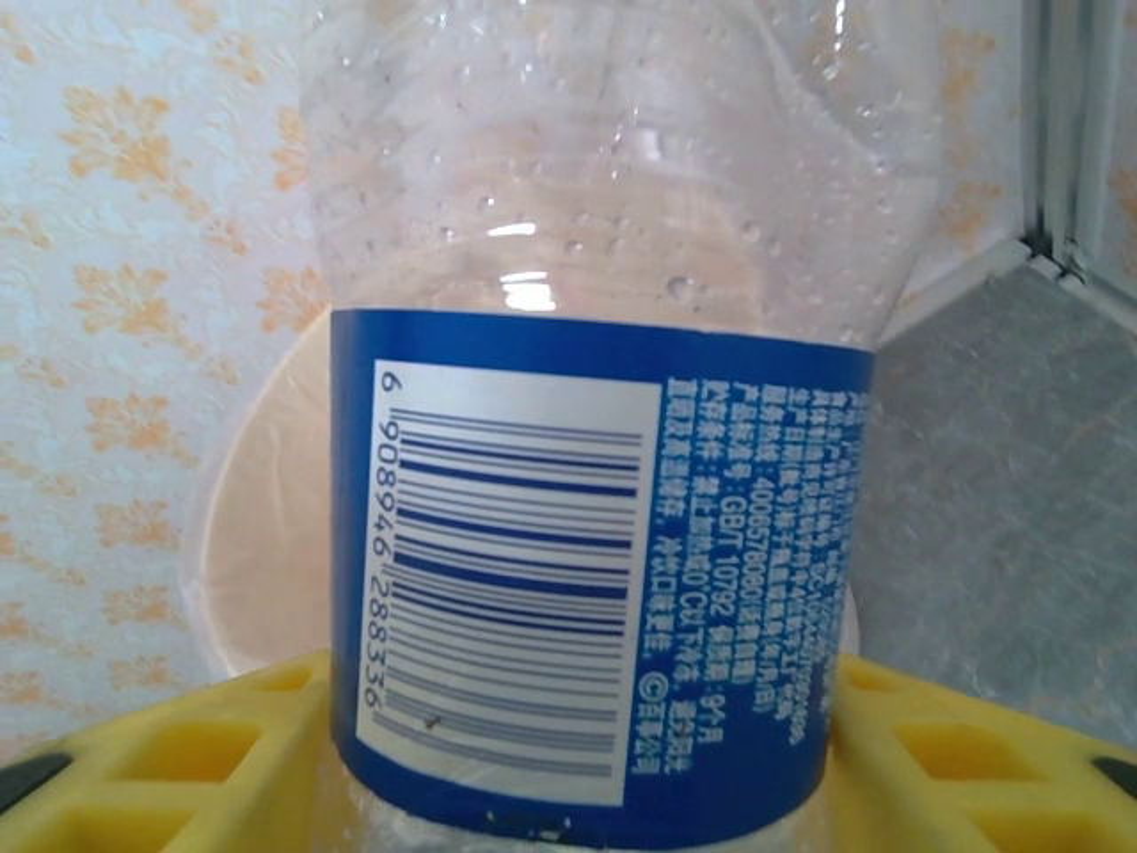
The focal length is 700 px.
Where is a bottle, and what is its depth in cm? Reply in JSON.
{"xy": [565, 676], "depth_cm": 5.5}
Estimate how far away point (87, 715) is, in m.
0.620
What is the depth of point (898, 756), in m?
0.064
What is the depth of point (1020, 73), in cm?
46.8
